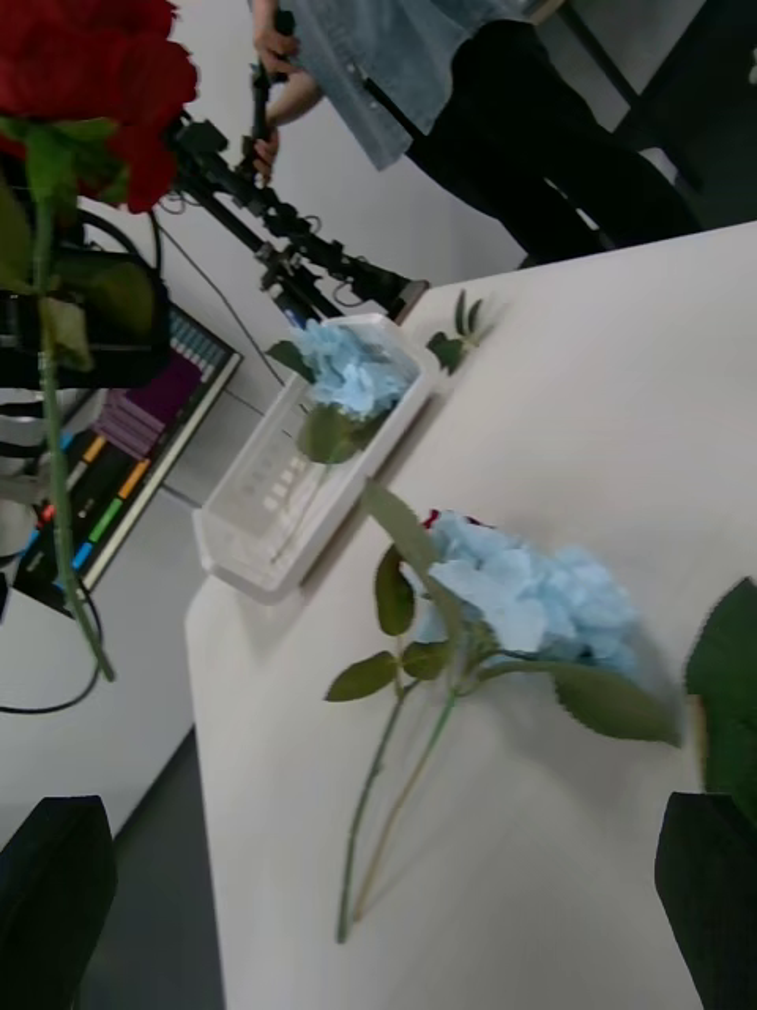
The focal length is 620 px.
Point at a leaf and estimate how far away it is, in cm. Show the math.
Location: (363, 679)
Opposite edges: (325, 698), (394, 663)
Size in the image = sqrt((394 - 325)**2 + (698 - 663)**2) = 77 px
True size ~ 5.8 cm
Distance = focal length * true size / size in the image = 620 * 5.8 / 77 = 46.7 cm
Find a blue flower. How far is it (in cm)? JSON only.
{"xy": [343, 370], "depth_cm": 81.2}
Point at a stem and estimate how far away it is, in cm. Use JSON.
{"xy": [429, 748], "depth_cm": 42.2}
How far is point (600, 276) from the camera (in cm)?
60.2
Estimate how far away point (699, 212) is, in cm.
181.6
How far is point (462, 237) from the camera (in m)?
2.504
